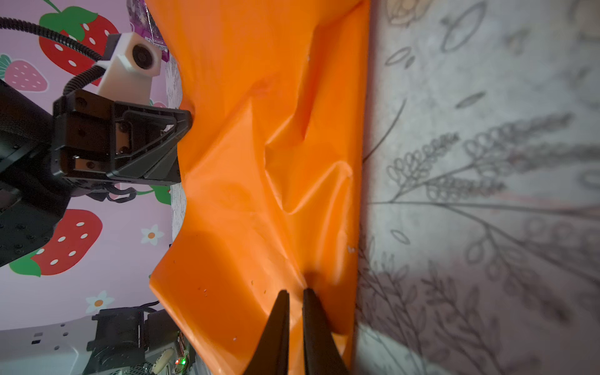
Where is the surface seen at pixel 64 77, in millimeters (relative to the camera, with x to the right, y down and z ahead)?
(-591, -249, 533)

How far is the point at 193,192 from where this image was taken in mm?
167

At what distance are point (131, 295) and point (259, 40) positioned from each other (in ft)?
2.765

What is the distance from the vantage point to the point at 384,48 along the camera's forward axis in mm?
62

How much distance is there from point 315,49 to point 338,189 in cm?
4.5

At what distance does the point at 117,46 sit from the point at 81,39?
0.551m

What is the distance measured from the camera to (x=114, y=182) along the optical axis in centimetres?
20.6

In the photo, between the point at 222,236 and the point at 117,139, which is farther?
the point at 117,139

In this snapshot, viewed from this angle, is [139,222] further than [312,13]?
Yes

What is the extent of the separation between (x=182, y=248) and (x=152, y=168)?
3.45 inches

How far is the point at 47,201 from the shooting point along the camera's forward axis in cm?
22.8

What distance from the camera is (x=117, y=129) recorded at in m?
0.190

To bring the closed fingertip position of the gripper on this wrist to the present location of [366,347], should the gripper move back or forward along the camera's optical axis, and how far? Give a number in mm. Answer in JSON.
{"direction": "back", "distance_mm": 21}

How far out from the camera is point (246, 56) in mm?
102

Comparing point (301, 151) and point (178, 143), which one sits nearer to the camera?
point (301, 151)

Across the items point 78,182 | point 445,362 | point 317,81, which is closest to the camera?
point 445,362

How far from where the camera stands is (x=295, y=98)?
0.260 feet

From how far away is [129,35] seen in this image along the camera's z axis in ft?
0.683

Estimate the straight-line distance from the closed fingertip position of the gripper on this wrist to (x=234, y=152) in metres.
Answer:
0.079

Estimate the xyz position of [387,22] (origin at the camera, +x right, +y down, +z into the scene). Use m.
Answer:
(0.026, -0.044, 0.061)

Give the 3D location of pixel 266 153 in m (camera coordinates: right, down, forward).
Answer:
(-0.014, -0.012, 0.097)

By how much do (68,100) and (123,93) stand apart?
0.166 ft

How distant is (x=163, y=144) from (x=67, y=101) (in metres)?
0.081

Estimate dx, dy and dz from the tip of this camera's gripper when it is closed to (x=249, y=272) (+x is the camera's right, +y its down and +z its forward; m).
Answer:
(-0.029, 0.003, 0.039)

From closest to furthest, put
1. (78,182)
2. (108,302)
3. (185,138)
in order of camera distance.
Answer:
1. (185,138)
2. (78,182)
3. (108,302)

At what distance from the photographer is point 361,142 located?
69mm

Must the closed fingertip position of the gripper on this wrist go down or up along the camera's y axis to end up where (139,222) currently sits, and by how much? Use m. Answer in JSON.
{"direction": "down", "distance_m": 0.064}
